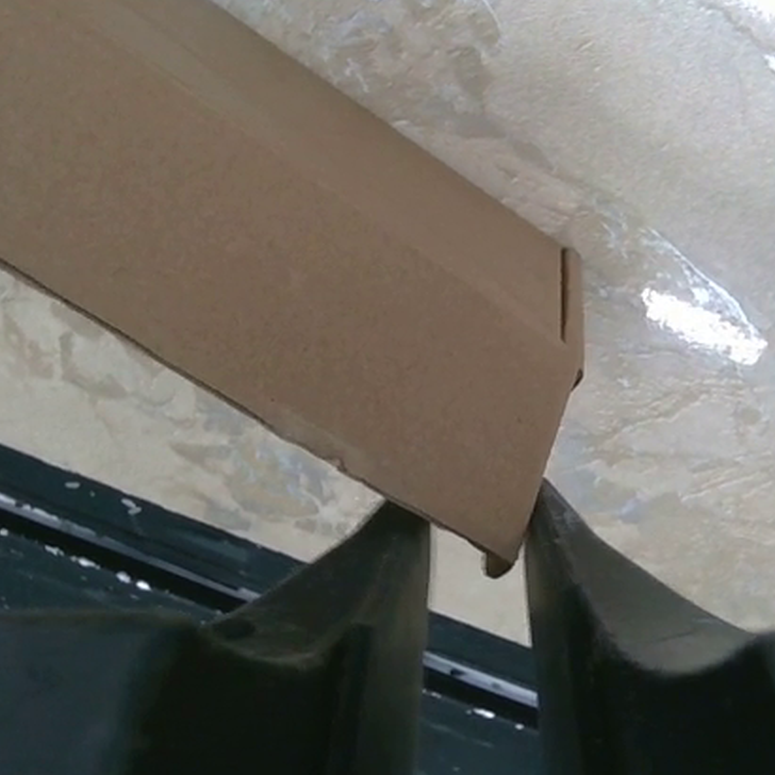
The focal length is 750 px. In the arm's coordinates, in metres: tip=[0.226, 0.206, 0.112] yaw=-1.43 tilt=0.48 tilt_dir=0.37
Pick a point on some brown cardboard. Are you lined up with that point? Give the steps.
Brown cardboard: at (66, 112)
Spot straight below the gripper: (475, 487)
Gap right in the picture ≈ -0.067 m
Gap up in the picture ≈ 0.070 m
Picture right, in the arm's axes = (cos(yaw), sin(yaw)) = (cos(-1.43), sin(-1.43)) = (0.140, -0.990)
Picture up, in the arm's axes = (-sin(yaw), cos(yaw)) = (0.990, 0.140)
Move = gap right × picture right + gap up × picture up = -0.067 × (0.140, -0.990) + 0.070 × (0.990, 0.140) = (0.060, 0.076) m
Target = tip + move = (0.226, 0.206) + (0.060, 0.076) = (0.286, 0.282) m
Length of the move = √(0.060² + 0.076²) = 0.097 m
Lined up (within 0.02 m)? 0.097 ≥ 0.02, so no
